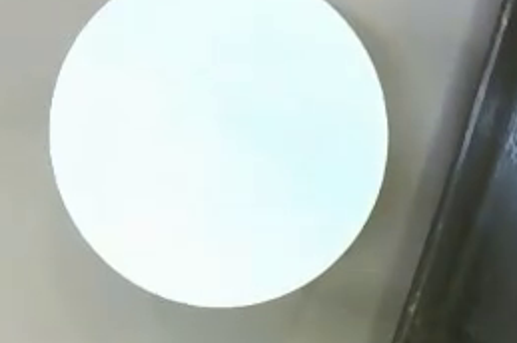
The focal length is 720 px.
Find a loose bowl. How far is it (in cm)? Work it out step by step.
Location: (218, 134)
Edge pixels: (96, 12), (340, 256)
Span in the image = sqrt((340 - 96)^2 + (256 - 12)^2) = 345 px
Real span ≈ 11.3 cm
Depth = focal length * real span / span in the image = 720 * 11.3 / 345 = 23.6 cm
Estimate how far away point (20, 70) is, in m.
0.280
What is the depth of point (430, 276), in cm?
25.5
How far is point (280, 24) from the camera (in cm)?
21.9
